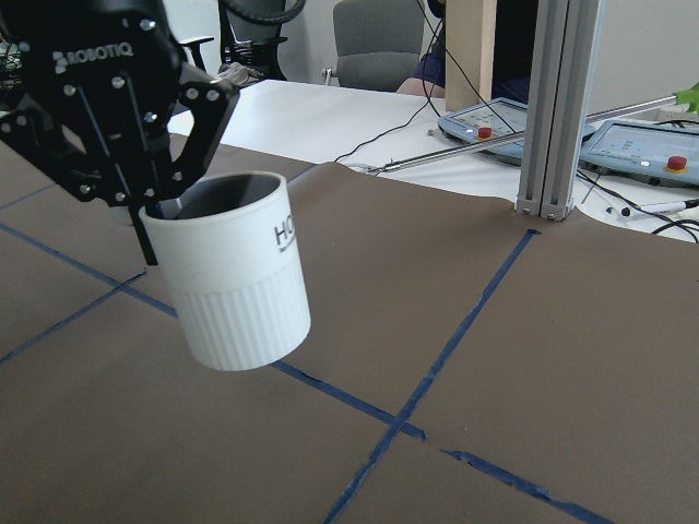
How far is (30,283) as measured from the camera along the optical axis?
2.163ft

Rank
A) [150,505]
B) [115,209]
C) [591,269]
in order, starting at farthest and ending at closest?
1. [591,269]
2. [150,505]
3. [115,209]

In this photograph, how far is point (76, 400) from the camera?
0.481 m

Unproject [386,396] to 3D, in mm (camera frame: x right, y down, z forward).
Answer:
(31, 122, 452)

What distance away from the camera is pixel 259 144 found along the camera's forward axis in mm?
1260

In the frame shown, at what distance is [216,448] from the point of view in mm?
422

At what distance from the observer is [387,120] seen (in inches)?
52.16

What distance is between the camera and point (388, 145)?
3.887ft

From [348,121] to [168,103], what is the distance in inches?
42.44

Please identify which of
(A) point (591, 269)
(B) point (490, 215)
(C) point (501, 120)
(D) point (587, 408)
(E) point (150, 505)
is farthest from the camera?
(C) point (501, 120)

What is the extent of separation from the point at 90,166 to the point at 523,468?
37.4 cm

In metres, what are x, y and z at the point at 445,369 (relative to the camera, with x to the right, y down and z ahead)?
(0.088, 0.102, 0.471)

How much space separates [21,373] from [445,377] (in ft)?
1.409

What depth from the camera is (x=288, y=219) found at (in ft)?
1.157

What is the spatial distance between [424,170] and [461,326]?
581 millimetres

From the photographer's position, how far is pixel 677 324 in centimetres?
49.3

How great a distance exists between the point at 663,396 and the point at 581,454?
10.0 cm

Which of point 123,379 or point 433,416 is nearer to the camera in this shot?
point 433,416

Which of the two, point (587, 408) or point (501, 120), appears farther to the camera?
point (501, 120)

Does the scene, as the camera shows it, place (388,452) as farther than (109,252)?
No

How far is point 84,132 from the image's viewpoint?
308 millimetres

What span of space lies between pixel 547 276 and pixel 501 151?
534mm

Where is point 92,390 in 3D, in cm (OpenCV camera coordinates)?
(-25.1, 12.6, 49.0)
